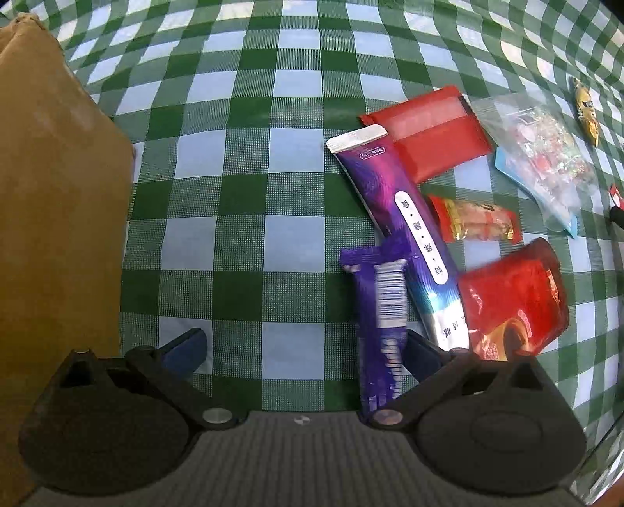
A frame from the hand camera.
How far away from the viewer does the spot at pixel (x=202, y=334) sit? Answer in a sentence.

I'd estimate 13.2 cm.

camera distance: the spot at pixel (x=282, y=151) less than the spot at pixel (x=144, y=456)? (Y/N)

N.

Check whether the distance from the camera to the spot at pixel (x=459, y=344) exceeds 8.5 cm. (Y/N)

Y.

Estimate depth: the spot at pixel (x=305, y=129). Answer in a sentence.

It's 16.1 cm away.

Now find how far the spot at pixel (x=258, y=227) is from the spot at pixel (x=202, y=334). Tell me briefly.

Roughly 6.1 cm in a straight line.

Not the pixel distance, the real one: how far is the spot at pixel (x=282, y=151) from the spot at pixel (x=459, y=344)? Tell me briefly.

Close to 14.8 cm.

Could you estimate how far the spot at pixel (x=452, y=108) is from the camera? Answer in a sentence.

The depth is 15.9 cm.

